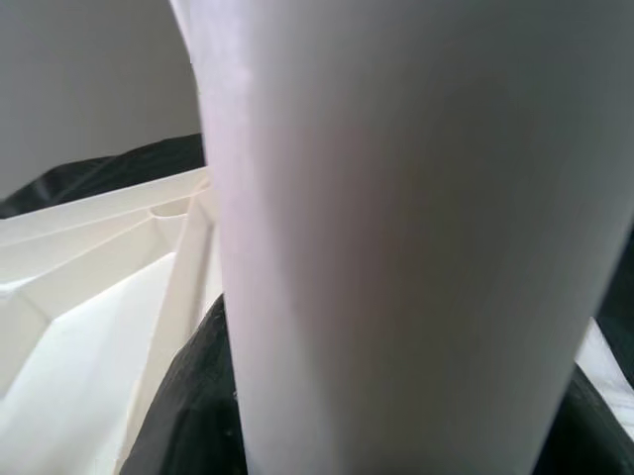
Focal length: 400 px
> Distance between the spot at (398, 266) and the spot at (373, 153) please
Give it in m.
Straight line: 0.015 m.
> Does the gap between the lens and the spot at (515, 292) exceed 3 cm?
Yes.
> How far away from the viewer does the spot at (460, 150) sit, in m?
Looks like 0.047 m.
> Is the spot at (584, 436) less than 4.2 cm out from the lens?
No.
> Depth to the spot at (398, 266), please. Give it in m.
Around 0.051 m.
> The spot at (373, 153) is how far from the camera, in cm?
About 4.8 cm from the camera.
